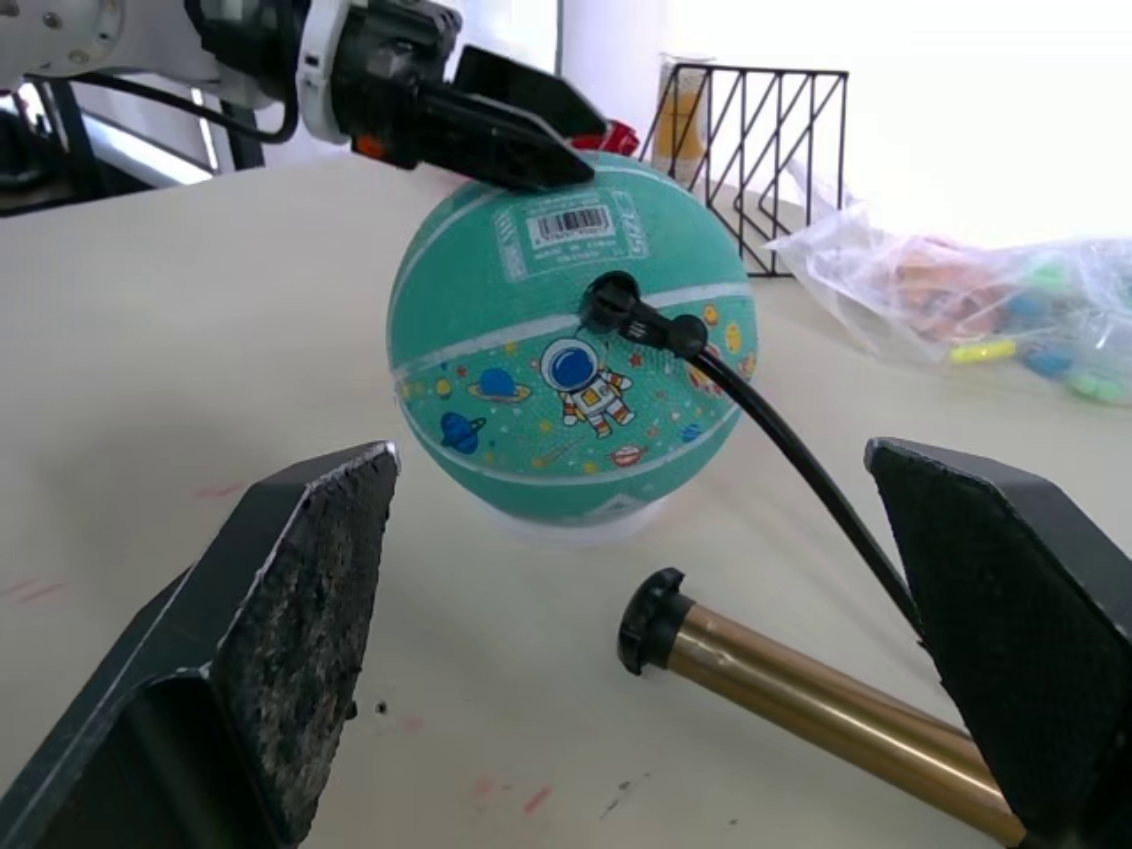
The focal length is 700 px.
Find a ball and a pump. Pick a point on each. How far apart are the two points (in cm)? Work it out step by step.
Ball: pixel (568, 347), depth ~ 25.6 cm
Pump: pixel (814, 681), depth ~ 25.3 cm
Difference in the image plane ~ 15.1 cm
Depth difference = 25.6 - 25.3 = 0.3 cm
Straight-line distance = sqrt(difference in the image plane**2 + depth difference**2) = sqrt(15.1**2 + 0.3**2) = 15.1 cm
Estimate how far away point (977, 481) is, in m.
0.08
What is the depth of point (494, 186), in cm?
26.3
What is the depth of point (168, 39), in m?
0.26
